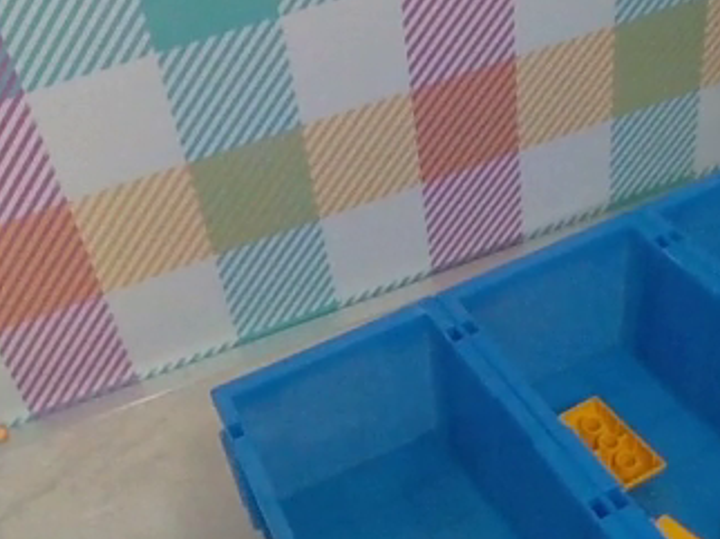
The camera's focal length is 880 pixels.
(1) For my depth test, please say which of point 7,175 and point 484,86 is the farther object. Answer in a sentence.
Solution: The farther one is point 484,86.
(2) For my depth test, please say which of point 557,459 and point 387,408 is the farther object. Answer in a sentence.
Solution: The farther one is point 387,408.
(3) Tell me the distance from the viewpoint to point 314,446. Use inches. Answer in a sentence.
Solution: I'd estimate 22.7 inches.
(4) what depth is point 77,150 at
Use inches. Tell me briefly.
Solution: Close to 22.5 inches.
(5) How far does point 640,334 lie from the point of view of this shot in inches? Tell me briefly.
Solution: Roughly 24.8 inches.
